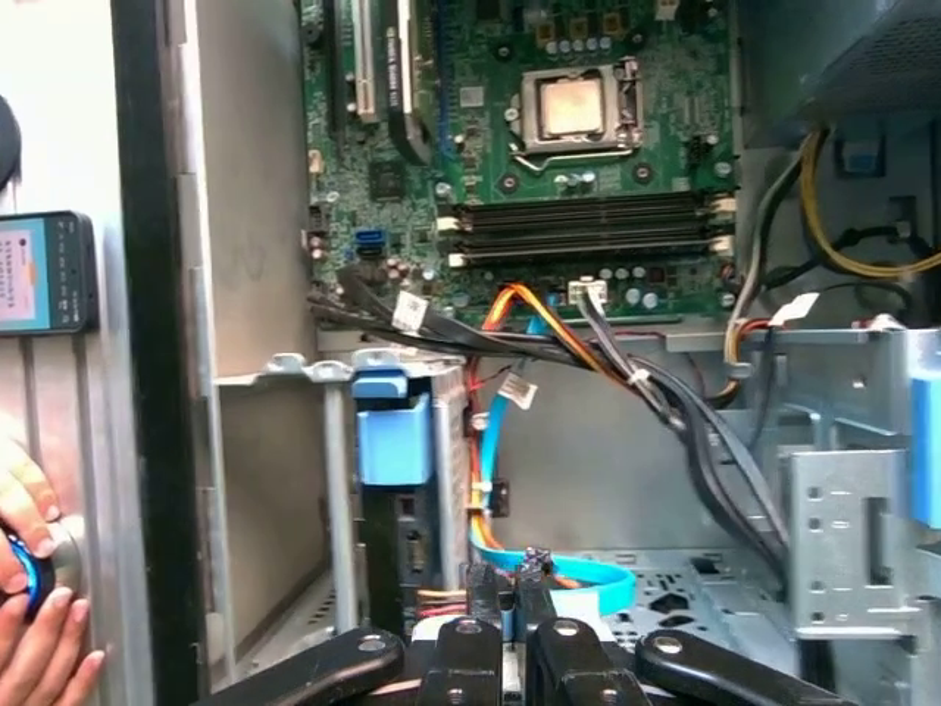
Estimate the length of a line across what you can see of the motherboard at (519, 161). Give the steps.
Real span ≈ 24.2 cm
Endpoints: (309, 161), (735, 161)
Span in the image = 735 − 309 = 426 px
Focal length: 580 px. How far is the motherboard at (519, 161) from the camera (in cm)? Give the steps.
Distance = focal length × real span / span in the image = 580 × 24.2 / 426 = 32.9 cm
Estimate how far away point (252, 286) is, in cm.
28.1
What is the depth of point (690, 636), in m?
0.109
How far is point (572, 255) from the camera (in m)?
0.314
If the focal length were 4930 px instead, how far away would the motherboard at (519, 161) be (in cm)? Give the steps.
Distance = focal length × real span / span in the image = 4930 × 24.2 / 426 = 280.1 cm
